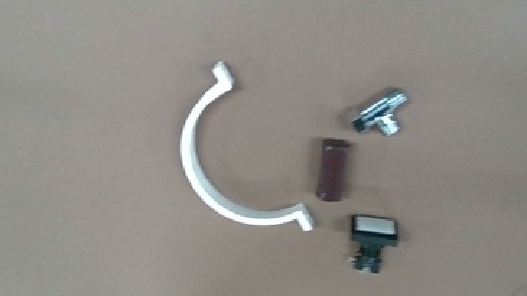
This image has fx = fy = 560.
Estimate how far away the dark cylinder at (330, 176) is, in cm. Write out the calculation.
Real size ≈ 6.4 cm
Opposite edges: (327, 199), (337, 139)
Apparent size = √((337 − 327)² + (199 − 139)²) = 61 px
Distance = focal length × real size ÷ apparent size = 560 × 6.4 ÷ 61 = 58.8 cm
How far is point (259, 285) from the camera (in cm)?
65.2
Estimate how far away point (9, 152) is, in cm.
63.0
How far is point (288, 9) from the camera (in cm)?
55.6
